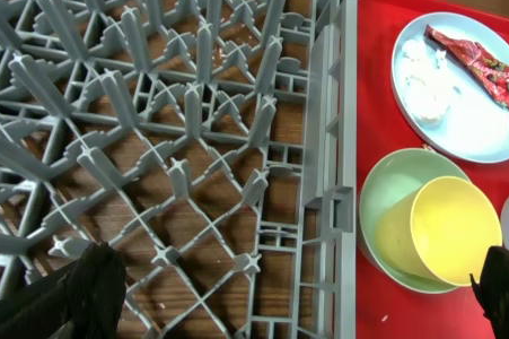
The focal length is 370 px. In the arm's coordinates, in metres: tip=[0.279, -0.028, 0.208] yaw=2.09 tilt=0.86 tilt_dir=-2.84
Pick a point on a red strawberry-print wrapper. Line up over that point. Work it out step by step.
Red strawberry-print wrapper: pixel (501, 78)
Going straight down, the gripper lands at: (235, 276)
Offset right in the picture ≈ 0.290 m
Offset up in the picture ≈ 0.220 m
Picture right, in the arm's axes = (cos(yaw), sin(yaw)) = (cos(2.09), sin(2.09)) = (-0.496, 0.868)
Picture up, in the arm's axes = (-sin(yaw), cos(yaw)) = (-0.868, -0.496)
Move = offset right × picture right + offset up × picture up = 0.290 × (-0.496, 0.868) + 0.220 × (-0.868, -0.496) = (-0.335, 0.143) m
New position = tip + move = (0.279, -0.028) + (-0.335, 0.143) = (-0.056, 0.115) m
Distance to move = √((-0.335)² + 0.143²) = 0.364 m
Lined up before moving (within 0.02 m)? 0.364 ≥ 0.02, so no
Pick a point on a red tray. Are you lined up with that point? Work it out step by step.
Red tray: pixel (398, 312)
Going straight down, the gripper lands at: (235, 276)
Offset right in the picture ≈ 0.143 m
Offset up in the picture ≈ -0.028 m
Picture right, in the arm's axes = (cos(yaw), sin(yaw)) = (cos(2.09), sin(2.09)) = (-0.496, 0.868)
Picture up, in the arm's axes = (-sin(yaw), cos(yaw)) = (-0.868, -0.496)
Move = offset right × picture right + offset up × picture up = 0.143 × (-0.496, 0.868) + (-0.028) × (-0.868, -0.496) = (-0.047, 0.138) m
New position = tip + move = (0.279, -0.028) + (-0.047, 0.138) = (0.232, 0.110) m
Distance to move = √((-0.047)² + 0.138²) = 0.146 m
Lined up (within 0.02 m)? 0.146 ≥ 0.02, so no
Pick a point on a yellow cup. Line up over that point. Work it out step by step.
Yellow cup: pixel (439, 229)
Going straight down, the gripper lands at: (235, 276)
Offset right in the picture ≈ 0.170 m
Offset up in the picture ≈ 0.039 m
Picture right, in the arm's axes = (cos(yaw), sin(yaw)) = (cos(2.09), sin(2.09)) = (-0.496, 0.868)
Picture up, in the arm's axes = (-sin(yaw), cos(yaw)) = (-0.868, -0.496)
Move = offset right × picture right + offset up × picture up = 0.170 × (-0.496, 0.868) + 0.039 × (-0.868, -0.496) = (-0.118, 0.128) m
New position = tip + move = (0.279, -0.028) + (-0.118, 0.128) = (0.161, 0.100) m
Distance to move = √((-0.118)² + 0.128²) = 0.174 m
Lined up before moving (within 0.02 m)? 0.174 ≥ 0.02, so no
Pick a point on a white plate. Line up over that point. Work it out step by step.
White plate: pixel (481, 133)
Going straight down, the gripper lands at: (235, 276)
Offset right in the picture ≈ 0.259 m
Offset up in the picture ≈ 0.150 m
Picture right, in the arm's axes = (cos(yaw), sin(yaw)) = (cos(2.09), sin(2.09)) = (-0.496, 0.868)
Picture up, in the arm's axes = (-sin(yaw), cos(yaw)) = (-0.868, -0.496)
Move = offset right × picture right + offset up × picture up = 0.259 × (-0.496, 0.868) + 0.150 × (-0.868, -0.496) = (-0.259, 0.150) m
New position = tip + move = (0.279, -0.028) + (-0.259, 0.150) = (0.020, 0.122) m
Distance to move = √((-0.259)² + 0.150²) = 0.299 m
Lined up before moving (within 0.02 m)? 0.299 ≥ 0.02, so no
